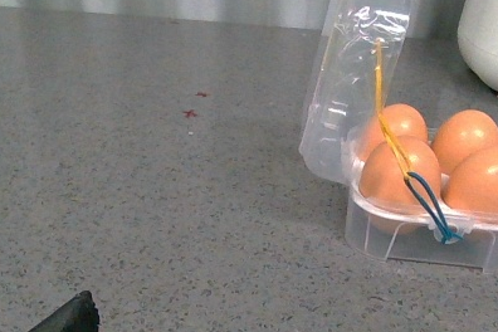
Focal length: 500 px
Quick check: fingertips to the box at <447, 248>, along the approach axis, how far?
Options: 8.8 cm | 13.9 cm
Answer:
13.9 cm
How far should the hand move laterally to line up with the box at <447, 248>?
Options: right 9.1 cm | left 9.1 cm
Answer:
right 9.1 cm
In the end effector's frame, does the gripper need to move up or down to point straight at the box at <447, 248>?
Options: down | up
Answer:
down
